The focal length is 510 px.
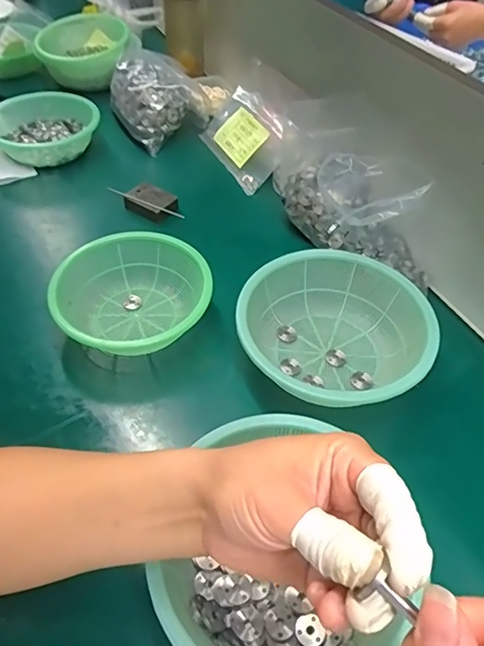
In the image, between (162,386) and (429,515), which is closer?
(429,515)

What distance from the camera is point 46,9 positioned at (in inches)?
54.03

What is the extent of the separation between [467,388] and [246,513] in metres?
0.36

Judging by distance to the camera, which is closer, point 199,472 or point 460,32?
point 199,472

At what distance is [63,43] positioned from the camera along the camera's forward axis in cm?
97.9

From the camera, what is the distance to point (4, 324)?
561mm

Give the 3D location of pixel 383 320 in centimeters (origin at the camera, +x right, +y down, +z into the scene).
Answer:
(15.5, -0.2, 55.8)

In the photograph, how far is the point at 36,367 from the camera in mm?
526

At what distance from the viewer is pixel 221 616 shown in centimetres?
35.9

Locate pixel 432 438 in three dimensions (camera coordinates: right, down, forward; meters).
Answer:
(0.178, 0.108, 0.479)

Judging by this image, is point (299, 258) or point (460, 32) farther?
point (460, 32)

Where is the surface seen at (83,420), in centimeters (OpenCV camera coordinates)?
(-14.9, 9.1, 47.4)

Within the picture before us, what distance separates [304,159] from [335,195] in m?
0.09

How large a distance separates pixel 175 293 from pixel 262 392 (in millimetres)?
153

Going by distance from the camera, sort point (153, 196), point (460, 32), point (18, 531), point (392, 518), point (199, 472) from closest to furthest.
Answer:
point (392, 518), point (199, 472), point (18, 531), point (153, 196), point (460, 32)

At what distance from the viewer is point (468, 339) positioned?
56.1 cm

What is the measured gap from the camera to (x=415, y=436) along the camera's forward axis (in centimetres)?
47.8

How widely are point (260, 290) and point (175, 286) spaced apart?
0.11 m

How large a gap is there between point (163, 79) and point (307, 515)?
77.6 centimetres

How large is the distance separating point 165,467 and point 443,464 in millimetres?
291

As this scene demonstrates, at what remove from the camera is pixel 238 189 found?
73.7 centimetres

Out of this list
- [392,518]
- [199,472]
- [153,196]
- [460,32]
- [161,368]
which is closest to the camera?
[392,518]

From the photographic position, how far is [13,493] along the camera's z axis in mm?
310
